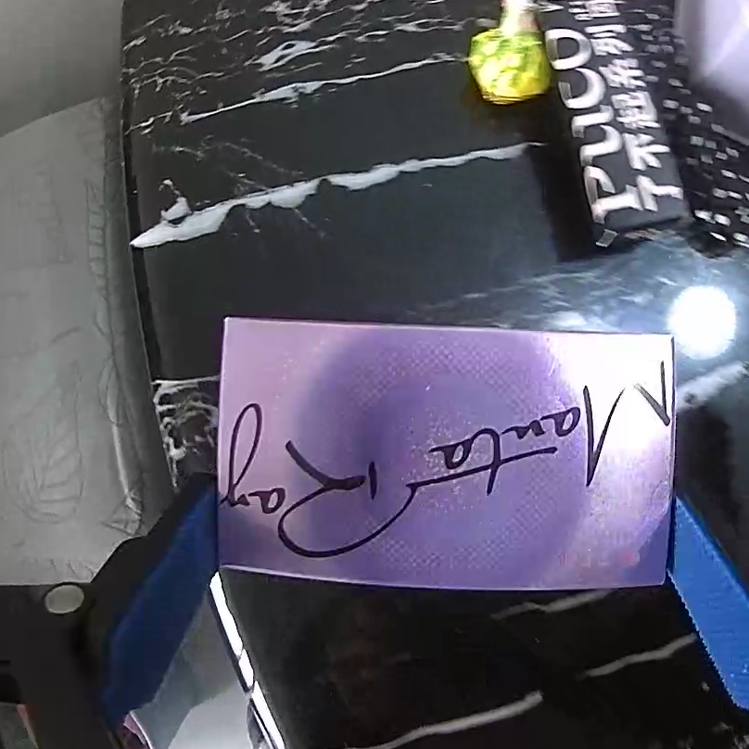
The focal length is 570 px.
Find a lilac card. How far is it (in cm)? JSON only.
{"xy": [422, 456], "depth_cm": 10.2}
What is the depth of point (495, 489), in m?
0.101
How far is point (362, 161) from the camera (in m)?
0.183
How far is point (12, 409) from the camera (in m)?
0.423
